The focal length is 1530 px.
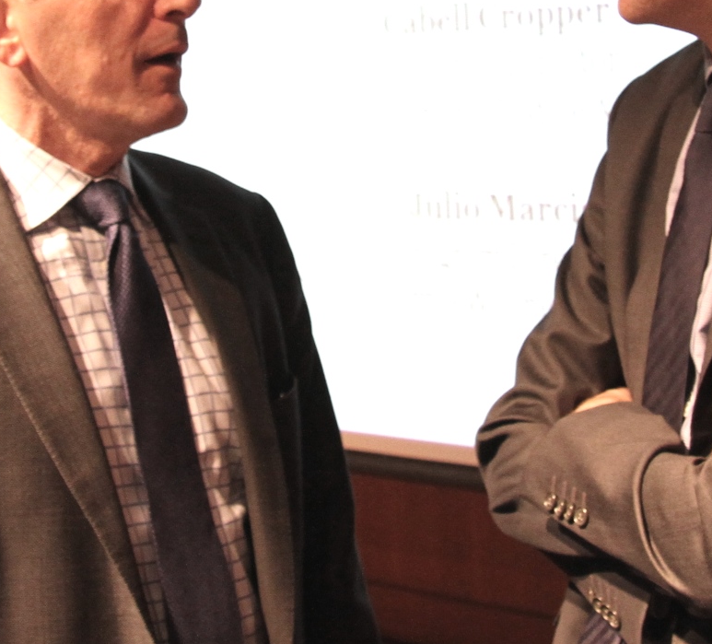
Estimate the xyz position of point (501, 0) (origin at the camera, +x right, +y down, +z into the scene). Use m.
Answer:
(0.32, -0.70, 3.29)

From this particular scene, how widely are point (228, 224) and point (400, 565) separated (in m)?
2.66

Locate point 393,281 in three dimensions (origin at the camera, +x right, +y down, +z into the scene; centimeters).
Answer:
(9, -10, 360)

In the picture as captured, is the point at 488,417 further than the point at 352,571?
No

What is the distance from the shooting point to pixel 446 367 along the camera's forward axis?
11.7ft

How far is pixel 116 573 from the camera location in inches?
61.9

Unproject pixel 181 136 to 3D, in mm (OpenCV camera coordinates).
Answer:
(-453, -482, 3976)

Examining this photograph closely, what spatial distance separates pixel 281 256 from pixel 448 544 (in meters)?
2.46

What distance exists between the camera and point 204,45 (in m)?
3.88

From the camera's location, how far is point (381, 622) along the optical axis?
4.42 metres

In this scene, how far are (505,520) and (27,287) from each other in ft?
1.80

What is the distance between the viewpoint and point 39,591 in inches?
61.5

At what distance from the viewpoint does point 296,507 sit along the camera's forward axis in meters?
1.79

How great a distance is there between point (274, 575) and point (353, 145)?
2078 mm

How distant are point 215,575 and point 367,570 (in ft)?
9.26

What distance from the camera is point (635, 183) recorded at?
160cm

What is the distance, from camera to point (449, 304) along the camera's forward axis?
3.49 m

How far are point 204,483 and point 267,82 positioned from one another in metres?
2.24

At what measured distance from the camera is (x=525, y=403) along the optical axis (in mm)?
1643

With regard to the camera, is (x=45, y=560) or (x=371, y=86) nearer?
(x=45, y=560)

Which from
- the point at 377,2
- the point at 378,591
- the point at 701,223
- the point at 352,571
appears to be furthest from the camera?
the point at 378,591

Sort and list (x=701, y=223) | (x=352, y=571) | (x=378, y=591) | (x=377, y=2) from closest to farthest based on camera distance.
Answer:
1. (x=701, y=223)
2. (x=352, y=571)
3. (x=377, y=2)
4. (x=378, y=591)

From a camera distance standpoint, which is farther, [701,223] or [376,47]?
[376,47]
